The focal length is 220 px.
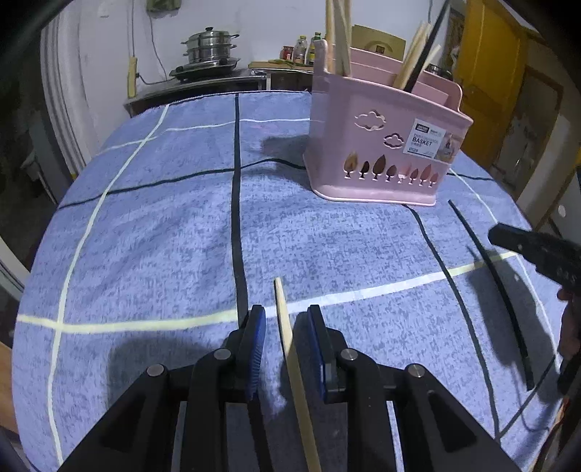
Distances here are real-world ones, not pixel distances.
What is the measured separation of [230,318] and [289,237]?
0.072 m

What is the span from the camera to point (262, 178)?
0.197 metres

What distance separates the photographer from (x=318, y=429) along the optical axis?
0.289 ft

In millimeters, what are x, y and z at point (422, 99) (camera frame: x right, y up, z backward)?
(102, 118, -116)

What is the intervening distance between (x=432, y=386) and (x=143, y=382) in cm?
9.9

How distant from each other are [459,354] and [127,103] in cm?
138.5

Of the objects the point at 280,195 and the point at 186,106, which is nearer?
the point at 280,195

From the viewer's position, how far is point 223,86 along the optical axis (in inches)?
32.45

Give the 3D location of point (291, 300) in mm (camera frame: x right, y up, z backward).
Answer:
(2, -28, -133)

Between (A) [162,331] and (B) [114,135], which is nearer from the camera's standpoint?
(A) [162,331]

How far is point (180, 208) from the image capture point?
171mm

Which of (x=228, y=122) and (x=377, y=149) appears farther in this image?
(x=228, y=122)

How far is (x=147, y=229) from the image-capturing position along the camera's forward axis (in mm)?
157

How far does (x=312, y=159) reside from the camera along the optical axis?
210 mm

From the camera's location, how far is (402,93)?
0.115m

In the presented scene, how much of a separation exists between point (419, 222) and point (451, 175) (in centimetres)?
18.0

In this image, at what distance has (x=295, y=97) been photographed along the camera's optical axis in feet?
1.276

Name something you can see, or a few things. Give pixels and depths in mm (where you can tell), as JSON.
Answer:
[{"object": "pink utensil basket", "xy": [385, 145], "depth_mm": 155}, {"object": "wooden chopstick", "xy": [287, 334], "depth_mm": 120}, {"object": "steel pot", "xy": [210, 51]}, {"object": "yellow door", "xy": [487, 73]}]
